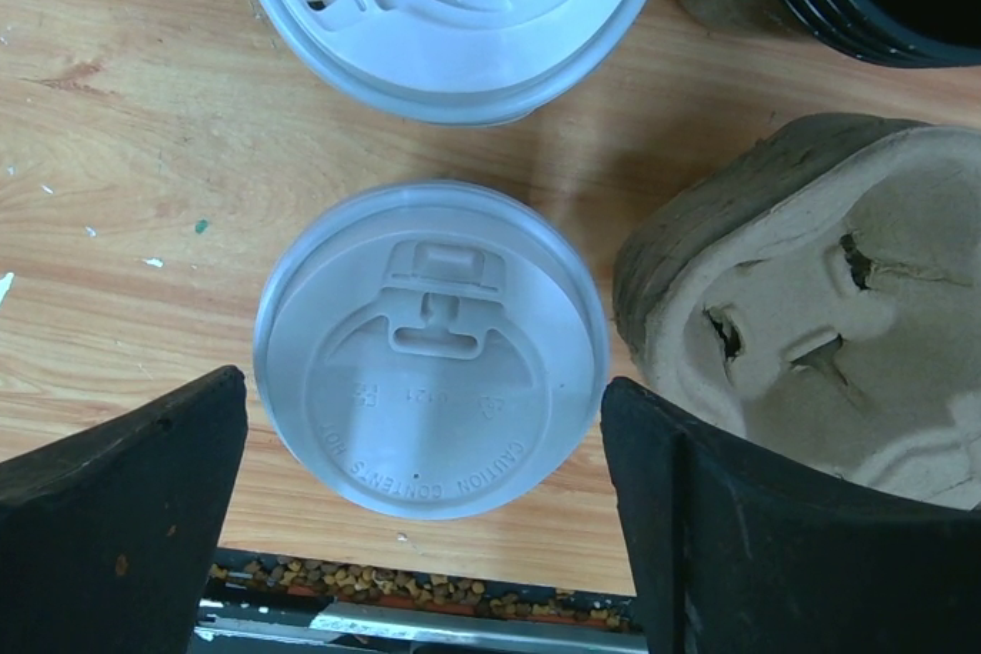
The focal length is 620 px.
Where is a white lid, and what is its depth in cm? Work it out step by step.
Location: (433, 326)
Edges: (309, 228), (552, 470)
Span in pixels = √((552 − 309)² + (470 − 228)²) = 343 px
Actual span ≈ 8.3 cm
Distance from the camera = focal length × actual span ÷ span in pixels = 620 × 8.3 ÷ 343 = 15.0 cm
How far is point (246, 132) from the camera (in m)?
0.226
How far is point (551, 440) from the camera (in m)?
0.150
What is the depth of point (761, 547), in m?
0.071
